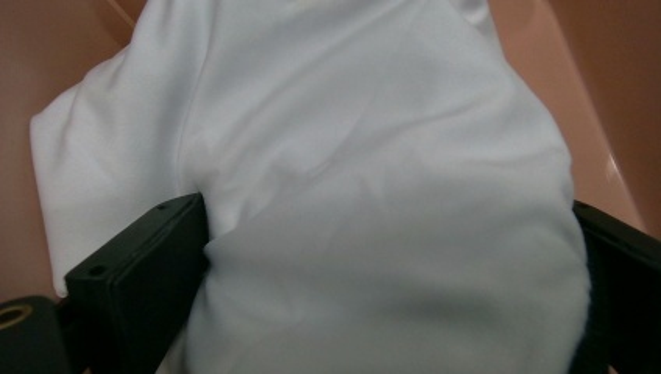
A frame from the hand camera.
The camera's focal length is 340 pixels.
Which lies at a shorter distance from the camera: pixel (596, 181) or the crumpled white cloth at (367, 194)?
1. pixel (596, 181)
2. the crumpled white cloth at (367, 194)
2.
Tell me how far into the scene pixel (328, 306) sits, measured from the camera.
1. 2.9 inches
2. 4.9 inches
1.
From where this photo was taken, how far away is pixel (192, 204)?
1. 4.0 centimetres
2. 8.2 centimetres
2.
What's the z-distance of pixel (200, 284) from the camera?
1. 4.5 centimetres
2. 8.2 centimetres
2.
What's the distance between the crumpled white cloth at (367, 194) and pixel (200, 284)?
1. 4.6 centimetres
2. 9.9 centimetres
1.
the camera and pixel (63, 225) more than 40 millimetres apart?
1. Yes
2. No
1.
